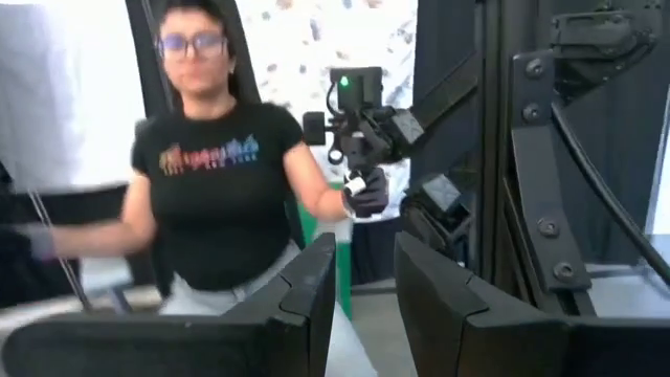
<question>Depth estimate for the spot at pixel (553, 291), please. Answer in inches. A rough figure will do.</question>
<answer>I'd say 6 in.</answer>
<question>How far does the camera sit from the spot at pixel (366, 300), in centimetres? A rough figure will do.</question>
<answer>Around 182 cm.</answer>
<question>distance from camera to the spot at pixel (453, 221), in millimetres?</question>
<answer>The camera is 431 mm from the spot at pixel (453, 221).</answer>
